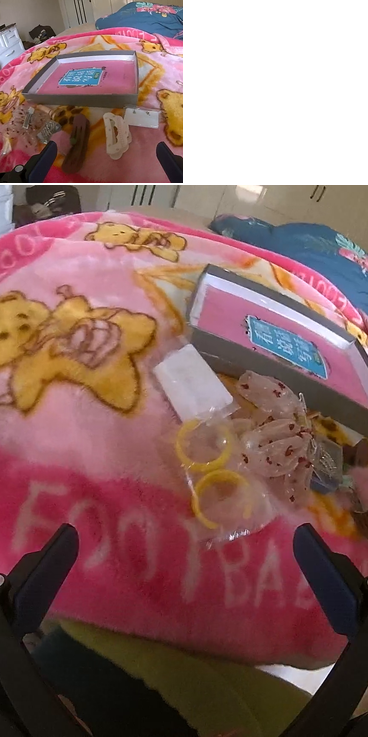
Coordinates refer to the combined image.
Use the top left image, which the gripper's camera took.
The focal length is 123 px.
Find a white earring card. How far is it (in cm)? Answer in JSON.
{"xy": [142, 118], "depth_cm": 21.6}
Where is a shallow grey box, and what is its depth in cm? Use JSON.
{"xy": [86, 98], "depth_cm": 24.8}
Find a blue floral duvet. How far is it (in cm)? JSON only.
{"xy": [167, 19], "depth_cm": 44.2}
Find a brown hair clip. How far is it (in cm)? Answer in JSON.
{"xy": [77, 145], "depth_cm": 19.6}
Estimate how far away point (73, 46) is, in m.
0.57
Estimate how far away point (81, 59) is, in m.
0.42
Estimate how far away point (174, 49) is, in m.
0.41
